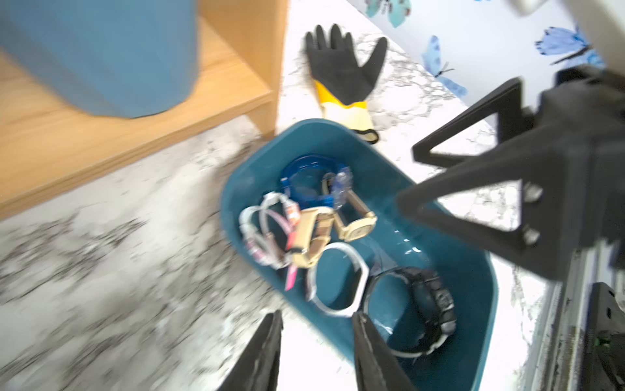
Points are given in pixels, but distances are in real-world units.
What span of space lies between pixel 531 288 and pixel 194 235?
41.9 centimetres

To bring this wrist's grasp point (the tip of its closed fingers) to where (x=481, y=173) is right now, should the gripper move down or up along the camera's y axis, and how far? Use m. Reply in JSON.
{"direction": "up", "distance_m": 0.061}

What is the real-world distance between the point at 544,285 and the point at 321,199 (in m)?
0.334

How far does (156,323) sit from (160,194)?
113 mm

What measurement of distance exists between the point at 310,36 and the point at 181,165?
0.983 ft

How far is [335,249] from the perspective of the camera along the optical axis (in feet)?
0.795

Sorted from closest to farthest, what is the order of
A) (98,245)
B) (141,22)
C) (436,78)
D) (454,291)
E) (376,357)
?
1. (376,357)
2. (141,22)
3. (98,245)
4. (454,291)
5. (436,78)

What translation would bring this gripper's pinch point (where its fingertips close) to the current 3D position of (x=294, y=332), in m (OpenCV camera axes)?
(-0.019, 0.065, 0.107)

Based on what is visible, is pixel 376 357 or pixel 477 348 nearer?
pixel 376 357

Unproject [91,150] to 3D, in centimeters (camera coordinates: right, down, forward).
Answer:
(-15.6, -3.2, 15.3)

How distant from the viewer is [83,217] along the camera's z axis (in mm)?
200

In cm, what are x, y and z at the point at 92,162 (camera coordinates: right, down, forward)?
(-15.2, -2.3, 15.0)

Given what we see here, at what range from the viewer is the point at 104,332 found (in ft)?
0.561

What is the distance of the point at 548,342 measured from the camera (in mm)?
264

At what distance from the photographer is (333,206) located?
0.741 feet

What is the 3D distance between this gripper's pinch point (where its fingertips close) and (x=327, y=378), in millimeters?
139

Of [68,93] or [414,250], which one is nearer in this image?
[68,93]

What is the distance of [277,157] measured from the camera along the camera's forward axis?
224mm

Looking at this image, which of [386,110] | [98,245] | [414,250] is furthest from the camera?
[386,110]

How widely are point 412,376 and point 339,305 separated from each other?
0.279 ft

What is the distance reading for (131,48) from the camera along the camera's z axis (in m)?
0.127

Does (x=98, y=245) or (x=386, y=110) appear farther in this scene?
(x=386, y=110)

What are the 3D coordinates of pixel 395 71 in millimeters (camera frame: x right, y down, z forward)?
(157, -233, 429)

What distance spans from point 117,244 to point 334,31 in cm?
42.6

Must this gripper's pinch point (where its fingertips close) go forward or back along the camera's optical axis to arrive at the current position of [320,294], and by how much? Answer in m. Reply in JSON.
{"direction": "forward", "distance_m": 0.123}

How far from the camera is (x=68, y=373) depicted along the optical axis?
0.516ft

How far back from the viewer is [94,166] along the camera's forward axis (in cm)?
15.0
